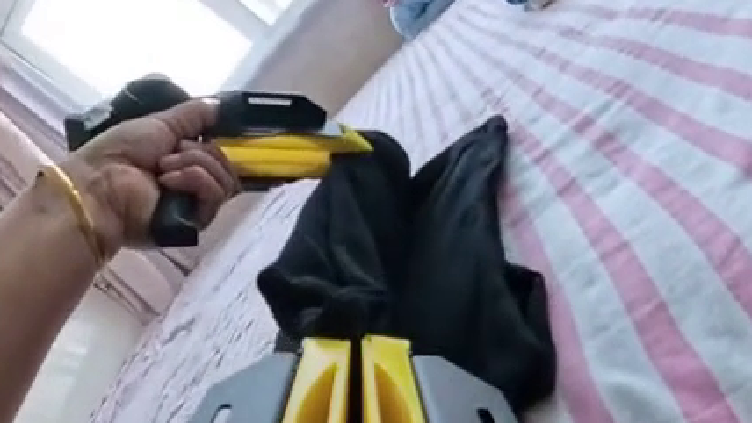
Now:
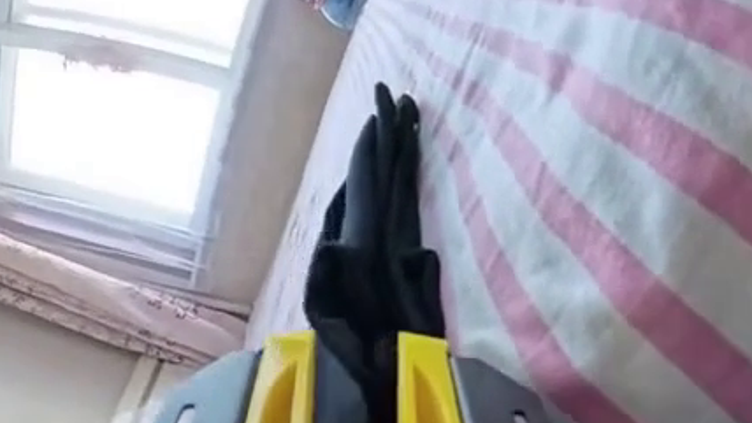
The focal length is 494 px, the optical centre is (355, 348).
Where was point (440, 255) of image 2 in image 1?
[547, 279]
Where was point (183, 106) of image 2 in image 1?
[211, 42]
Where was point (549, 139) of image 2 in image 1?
[742, 219]
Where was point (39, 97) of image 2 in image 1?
out of view
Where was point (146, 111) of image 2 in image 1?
[174, 33]
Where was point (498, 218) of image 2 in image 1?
[660, 270]
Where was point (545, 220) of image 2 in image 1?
[731, 290]
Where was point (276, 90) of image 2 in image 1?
[308, 66]
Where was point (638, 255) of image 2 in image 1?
out of view
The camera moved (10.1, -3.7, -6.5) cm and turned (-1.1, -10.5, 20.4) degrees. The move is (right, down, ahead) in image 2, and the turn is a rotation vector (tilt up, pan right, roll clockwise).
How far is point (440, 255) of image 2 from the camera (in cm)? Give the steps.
Same point in image 1: (547, 279)
Lens distortion: too large to triangulate
Depth ≈ 36.3 cm
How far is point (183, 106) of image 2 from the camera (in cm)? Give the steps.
Same point in image 1: (211, 42)
Lens distortion: too large to triangulate
Depth ≈ 306.6 cm
